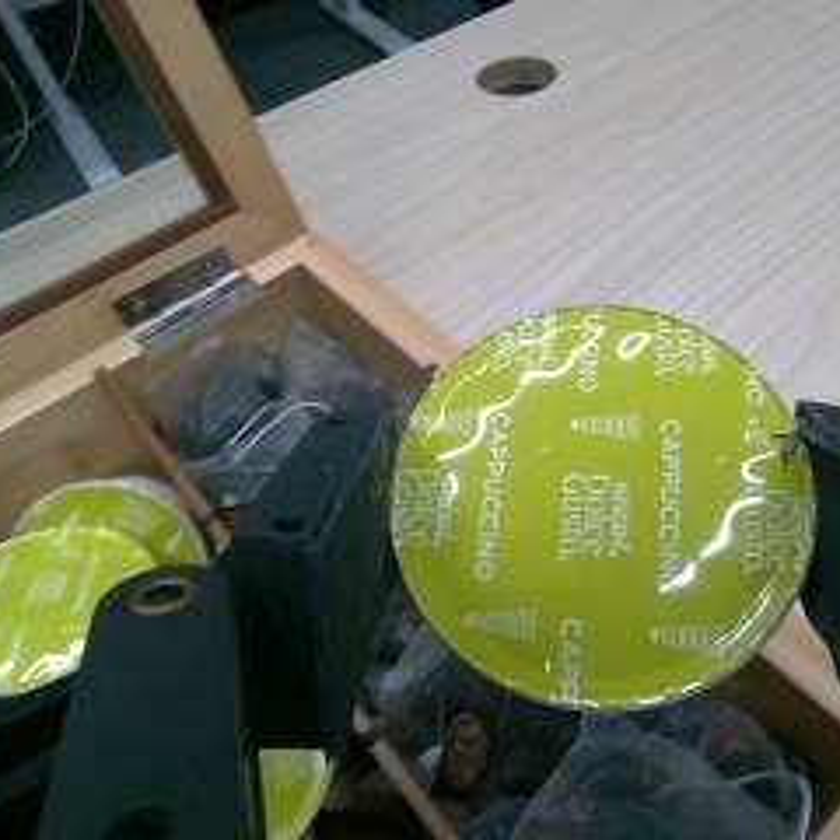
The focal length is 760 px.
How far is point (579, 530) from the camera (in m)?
0.083
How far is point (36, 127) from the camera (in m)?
1.833
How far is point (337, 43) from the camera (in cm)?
196.3
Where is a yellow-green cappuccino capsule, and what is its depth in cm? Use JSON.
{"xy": [600, 509], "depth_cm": 8.4}
